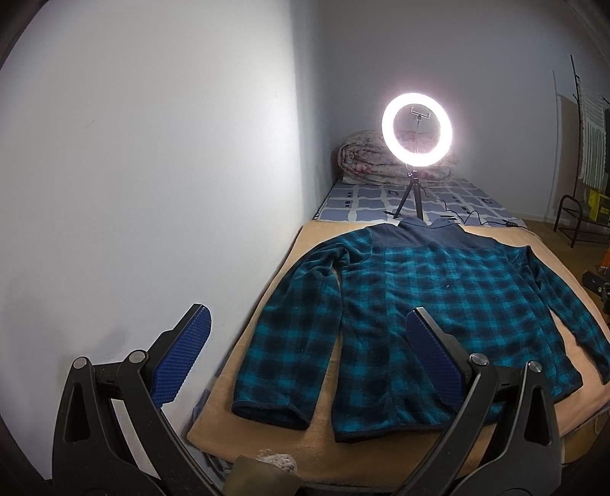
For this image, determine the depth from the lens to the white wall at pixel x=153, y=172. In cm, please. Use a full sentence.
The range from the camera to the white wall at pixel x=153, y=172 is 23 centimeters.
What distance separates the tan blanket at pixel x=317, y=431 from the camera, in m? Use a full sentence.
From the viewpoint of this photo, the tan blanket at pixel x=317, y=431 is 0.25 meters away.
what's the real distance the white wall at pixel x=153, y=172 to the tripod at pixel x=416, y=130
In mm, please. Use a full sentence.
The Euclidean distance from the white wall at pixel x=153, y=172 to the tripod at pixel x=416, y=130 measures 901 millimeters.
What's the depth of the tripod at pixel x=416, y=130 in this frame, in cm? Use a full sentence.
Looking through the camera, the tripod at pixel x=416, y=130 is about 77 centimeters away.
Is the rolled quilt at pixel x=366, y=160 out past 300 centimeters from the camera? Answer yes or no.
No.
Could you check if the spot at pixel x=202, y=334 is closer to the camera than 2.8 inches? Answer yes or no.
No.
